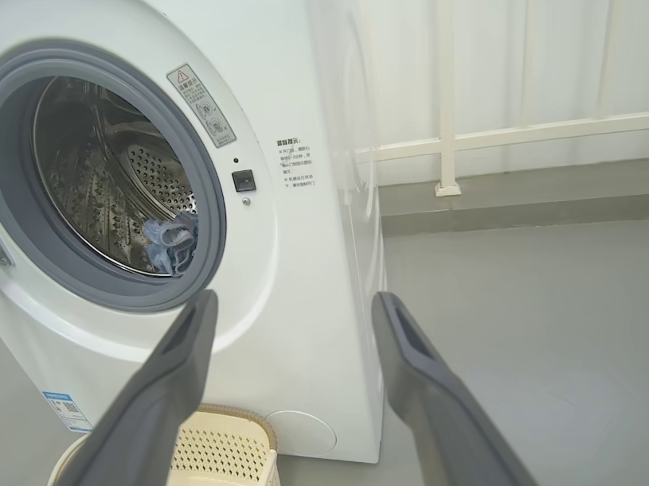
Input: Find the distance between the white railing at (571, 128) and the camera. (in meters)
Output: 1.039 m
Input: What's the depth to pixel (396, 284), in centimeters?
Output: 95.3 cm
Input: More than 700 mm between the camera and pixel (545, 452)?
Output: no
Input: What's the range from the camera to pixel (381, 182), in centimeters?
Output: 118.8 cm
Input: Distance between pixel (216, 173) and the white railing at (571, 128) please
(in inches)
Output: 39.7 in
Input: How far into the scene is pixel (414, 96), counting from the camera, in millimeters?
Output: 1052 mm
